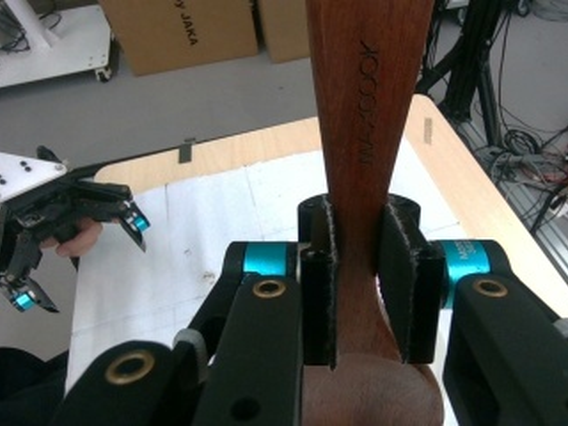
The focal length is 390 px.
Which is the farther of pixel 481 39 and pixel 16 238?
pixel 481 39

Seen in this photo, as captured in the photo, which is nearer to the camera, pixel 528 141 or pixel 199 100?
pixel 528 141

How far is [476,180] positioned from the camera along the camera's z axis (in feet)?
1.806

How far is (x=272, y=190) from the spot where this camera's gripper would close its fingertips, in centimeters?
45.7

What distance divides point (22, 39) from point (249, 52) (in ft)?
3.719

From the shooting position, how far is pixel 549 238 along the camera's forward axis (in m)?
1.124

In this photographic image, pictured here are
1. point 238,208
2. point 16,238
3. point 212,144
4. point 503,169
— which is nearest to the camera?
point 16,238

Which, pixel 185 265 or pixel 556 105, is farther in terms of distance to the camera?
pixel 556 105

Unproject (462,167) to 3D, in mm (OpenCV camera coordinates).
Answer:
(273, -69, 568)

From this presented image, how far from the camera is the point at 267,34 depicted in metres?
1.707

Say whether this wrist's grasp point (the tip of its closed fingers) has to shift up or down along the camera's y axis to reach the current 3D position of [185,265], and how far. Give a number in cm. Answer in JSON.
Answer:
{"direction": "down", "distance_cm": 6.1}

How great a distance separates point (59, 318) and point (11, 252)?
973 mm

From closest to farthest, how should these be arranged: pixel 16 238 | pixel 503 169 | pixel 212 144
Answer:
pixel 16 238 → pixel 212 144 → pixel 503 169

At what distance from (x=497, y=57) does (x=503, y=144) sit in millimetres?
636

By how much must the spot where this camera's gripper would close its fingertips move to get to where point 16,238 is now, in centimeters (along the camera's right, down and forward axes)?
(-26.9, 1.8, 27.2)

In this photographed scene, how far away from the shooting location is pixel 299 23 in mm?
1699

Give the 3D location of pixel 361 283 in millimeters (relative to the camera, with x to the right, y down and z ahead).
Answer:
(22, 20, 109)

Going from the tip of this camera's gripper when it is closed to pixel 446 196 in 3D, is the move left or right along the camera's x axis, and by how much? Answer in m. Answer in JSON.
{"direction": "right", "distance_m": 0.216}

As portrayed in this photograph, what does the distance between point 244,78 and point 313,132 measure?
1244mm

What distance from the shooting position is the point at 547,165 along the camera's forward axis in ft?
4.144

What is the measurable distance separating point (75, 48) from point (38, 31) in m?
0.179

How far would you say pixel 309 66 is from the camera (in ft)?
5.856

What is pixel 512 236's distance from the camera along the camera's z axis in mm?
487

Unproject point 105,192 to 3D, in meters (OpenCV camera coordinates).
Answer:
(-0.184, -0.021, 0.415)

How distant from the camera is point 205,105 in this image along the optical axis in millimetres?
1696

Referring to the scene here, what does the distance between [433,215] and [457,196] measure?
0.204ft

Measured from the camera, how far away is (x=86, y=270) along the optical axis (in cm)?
52.4
